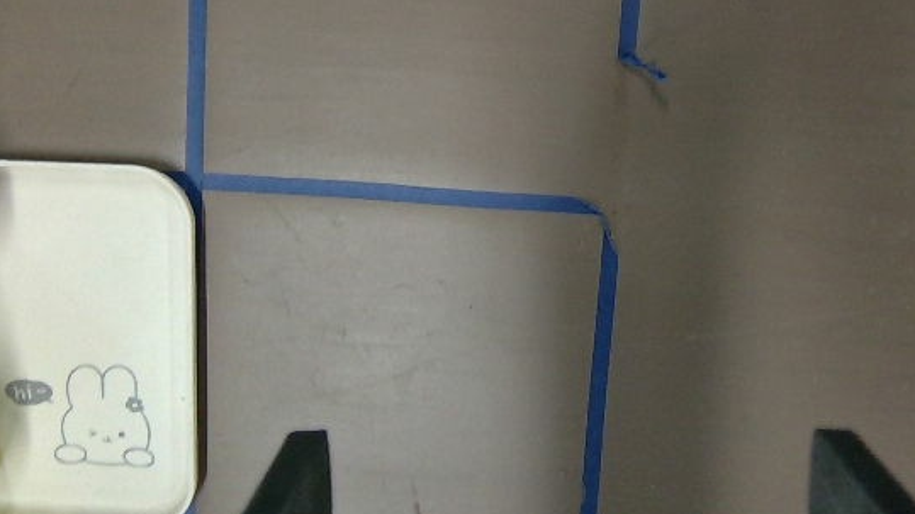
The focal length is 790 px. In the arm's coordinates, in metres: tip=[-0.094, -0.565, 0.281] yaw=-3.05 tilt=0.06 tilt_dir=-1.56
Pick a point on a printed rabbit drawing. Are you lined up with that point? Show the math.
Printed rabbit drawing: at (102, 426)
Spot straight below the gripper: (540, 234)
Gap right in the image ≈ -0.262 m
Gap up in the image ≈ -0.110 m
Image right, in the arm's axes = (cos(yaw), sin(yaw)) = (cos(-3.05), sin(-3.05)) = (-0.996, -0.091)
Image up, in the arm's axes = (-sin(yaw), cos(yaw)) = (0.091, -0.996)
Move = gap right × image right + gap up × image up = -0.262 × (-0.996, -0.091) + (-0.110) × (0.091, -0.996) = (0.251, 0.133) m
Goal = tip + move = (-0.094, -0.565) + (0.251, 0.133) = (0.157, -0.432) m
Distance to move = √(0.251² + 0.133²) = 0.284 m
Lined up (within 0.02 m)? 0.284 ≥ 0.02, so no
